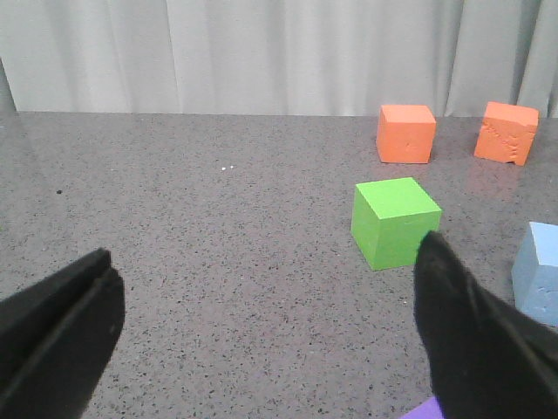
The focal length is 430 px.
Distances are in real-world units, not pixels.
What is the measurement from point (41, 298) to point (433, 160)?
22.72 inches

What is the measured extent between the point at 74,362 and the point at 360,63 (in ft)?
2.160

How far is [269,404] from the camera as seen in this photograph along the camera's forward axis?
0.300 metres

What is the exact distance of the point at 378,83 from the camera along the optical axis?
68.6cm

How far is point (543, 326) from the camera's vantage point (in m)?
0.071

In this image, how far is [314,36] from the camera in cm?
66.0

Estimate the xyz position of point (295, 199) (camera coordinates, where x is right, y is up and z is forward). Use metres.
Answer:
(0.018, -0.011, 0.512)

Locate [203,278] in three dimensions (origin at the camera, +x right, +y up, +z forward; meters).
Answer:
(-0.072, -0.083, 0.402)

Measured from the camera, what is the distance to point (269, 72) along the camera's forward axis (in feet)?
2.268

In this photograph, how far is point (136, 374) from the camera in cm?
32.0

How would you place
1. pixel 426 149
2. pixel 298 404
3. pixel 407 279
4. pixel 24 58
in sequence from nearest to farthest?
pixel 298 404
pixel 407 279
pixel 426 149
pixel 24 58

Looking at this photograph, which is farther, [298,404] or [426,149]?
[426,149]

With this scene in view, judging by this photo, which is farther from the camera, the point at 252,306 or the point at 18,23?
the point at 18,23

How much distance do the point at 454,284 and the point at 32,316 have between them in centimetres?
7.6

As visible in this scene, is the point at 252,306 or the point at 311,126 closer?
the point at 252,306

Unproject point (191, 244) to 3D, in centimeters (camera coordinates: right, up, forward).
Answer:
(-9.2, -5.7, 44.3)

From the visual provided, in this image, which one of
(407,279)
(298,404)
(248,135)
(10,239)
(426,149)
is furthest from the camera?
(248,135)

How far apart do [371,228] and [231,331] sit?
15.4 cm

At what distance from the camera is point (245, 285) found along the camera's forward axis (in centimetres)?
39.5

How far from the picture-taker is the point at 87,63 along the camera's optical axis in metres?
0.703

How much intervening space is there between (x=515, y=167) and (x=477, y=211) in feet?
0.434

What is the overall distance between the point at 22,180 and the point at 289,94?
406 mm

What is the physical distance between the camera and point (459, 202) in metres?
0.502
